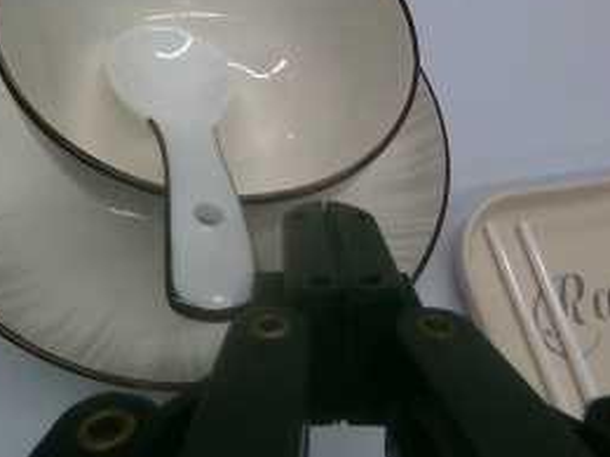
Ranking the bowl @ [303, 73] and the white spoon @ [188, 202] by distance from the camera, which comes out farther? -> the bowl
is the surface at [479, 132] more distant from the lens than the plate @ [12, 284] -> yes
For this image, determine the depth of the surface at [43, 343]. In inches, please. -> 5.3 inches
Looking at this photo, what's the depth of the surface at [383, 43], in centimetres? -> 15.7 centimetres
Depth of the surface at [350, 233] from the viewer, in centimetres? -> 10.1 centimetres
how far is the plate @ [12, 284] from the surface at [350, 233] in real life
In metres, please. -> 0.105 metres
